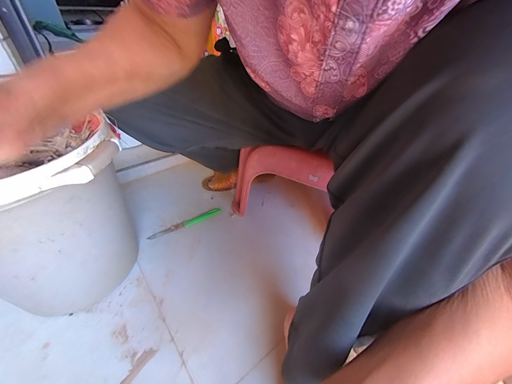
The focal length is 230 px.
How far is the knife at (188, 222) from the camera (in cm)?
57.3
